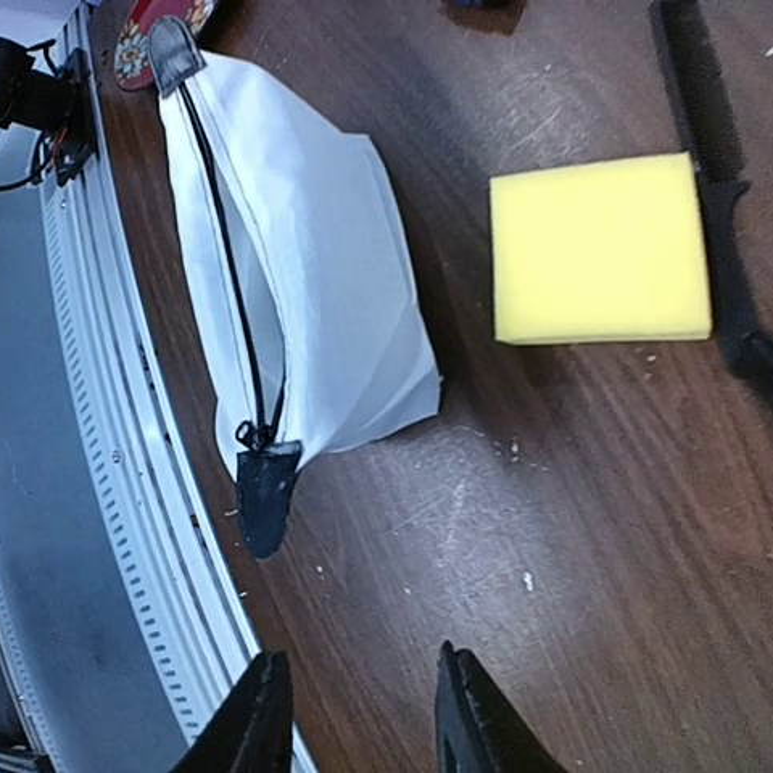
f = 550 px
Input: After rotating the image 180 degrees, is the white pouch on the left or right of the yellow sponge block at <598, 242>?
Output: Right
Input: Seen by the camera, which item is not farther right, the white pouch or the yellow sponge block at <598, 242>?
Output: The white pouch
